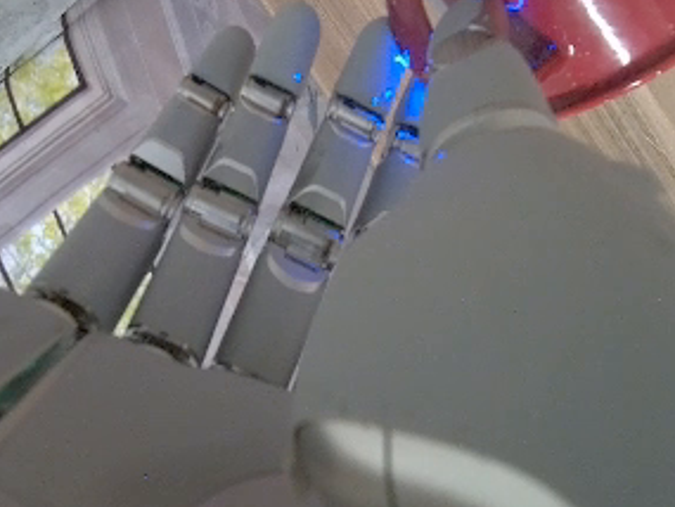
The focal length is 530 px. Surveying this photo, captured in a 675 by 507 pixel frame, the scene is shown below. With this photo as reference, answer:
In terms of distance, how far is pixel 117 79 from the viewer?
53.8cm

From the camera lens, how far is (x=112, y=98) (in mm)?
536

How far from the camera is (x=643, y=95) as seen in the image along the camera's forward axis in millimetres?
286

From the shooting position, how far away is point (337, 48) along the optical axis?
498 mm

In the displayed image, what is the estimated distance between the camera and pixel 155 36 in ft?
1.790

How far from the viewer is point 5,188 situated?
1.694ft
